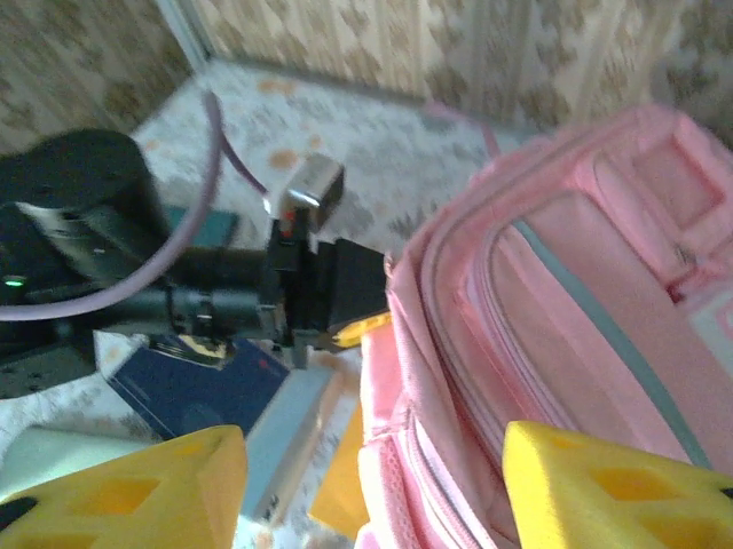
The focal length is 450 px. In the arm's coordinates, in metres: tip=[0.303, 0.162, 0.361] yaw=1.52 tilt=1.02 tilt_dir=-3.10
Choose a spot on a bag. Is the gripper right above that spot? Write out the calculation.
Bag: pixel (538, 294)
Spot straight below the gripper: (418, 508)
Gap right in the picture ≈ 0.075 m
Gap up in the picture ≈ 0.105 m
Picture right, in the arm's axes = (cos(yaw), sin(yaw)) = (cos(1.52), sin(1.52)) = (0.051, 0.999)
Picture up, in the arm's axes = (-sin(yaw), cos(yaw)) = (-0.999, 0.051)
Move = gap right * picture right + gap up * picture up = 0.075 * (0.051, 0.999) + 0.105 * (-0.999, 0.051) = (-0.101, 0.080) m
New position = tip + move = (0.303, 0.162) + (-0.101, 0.080) = (0.202, 0.242) m
Length of the move = sqrt((-0.101)^2 + 0.080^2) = 0.129 m
Lined up (within 0.02 m)? 0.129 >= 0.02, so no
